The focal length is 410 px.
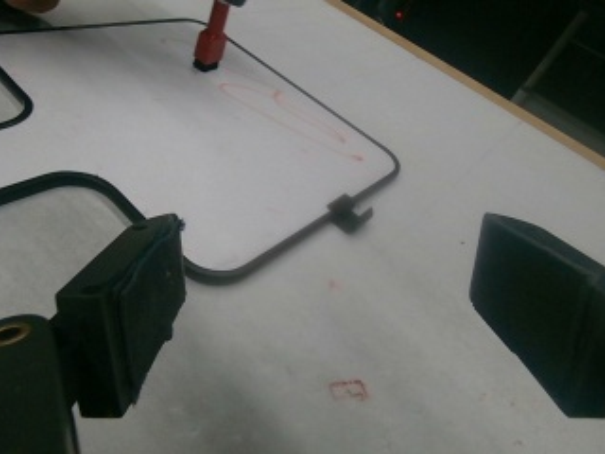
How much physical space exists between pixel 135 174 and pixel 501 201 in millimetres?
225

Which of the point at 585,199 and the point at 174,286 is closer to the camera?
the point at 174,286

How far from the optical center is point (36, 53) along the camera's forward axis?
0.222 metres

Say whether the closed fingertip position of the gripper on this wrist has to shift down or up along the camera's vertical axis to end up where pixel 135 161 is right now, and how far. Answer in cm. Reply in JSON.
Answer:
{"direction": "up", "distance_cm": 3.6}

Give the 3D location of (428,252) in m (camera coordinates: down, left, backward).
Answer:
(0.013, -0.064, -0.212)

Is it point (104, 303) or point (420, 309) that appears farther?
point (420, 309)

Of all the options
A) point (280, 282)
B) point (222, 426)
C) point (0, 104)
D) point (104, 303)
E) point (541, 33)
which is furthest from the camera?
point (541, 33)

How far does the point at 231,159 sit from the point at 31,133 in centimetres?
9.0

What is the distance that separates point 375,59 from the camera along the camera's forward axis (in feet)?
1.260

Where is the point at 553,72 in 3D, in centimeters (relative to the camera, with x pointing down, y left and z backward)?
(-54.7, -88.7, -145.9)

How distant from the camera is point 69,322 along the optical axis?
6.3 cm

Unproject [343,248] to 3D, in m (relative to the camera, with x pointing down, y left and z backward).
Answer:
(0.010, -0.019, -0.195)

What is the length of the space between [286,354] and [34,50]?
21.6 centimetres

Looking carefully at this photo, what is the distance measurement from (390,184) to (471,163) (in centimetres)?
8.8

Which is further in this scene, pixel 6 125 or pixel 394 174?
pixel 394 174

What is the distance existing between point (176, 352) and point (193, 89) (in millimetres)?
167

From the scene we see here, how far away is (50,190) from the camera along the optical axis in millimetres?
165

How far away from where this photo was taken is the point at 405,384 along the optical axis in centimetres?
15.4

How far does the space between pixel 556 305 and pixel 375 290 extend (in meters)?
0.109

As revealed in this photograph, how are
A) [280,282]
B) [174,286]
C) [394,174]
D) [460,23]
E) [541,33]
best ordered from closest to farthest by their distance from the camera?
1. [174,286]
2. [280,282]
3. [394,174]
4. [541,33]
5. [460,23]

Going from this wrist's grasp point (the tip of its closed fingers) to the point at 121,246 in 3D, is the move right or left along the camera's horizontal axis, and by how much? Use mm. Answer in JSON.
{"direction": "left", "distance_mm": 42}

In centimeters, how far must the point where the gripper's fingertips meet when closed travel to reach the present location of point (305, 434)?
6.2

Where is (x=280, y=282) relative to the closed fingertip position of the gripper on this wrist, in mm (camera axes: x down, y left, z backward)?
(17, 16, -57)

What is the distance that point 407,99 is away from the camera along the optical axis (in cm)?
34.2

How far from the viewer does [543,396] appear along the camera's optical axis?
171 mm

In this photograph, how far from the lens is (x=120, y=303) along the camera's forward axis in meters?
0.066

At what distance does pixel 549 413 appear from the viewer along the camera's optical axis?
166mm
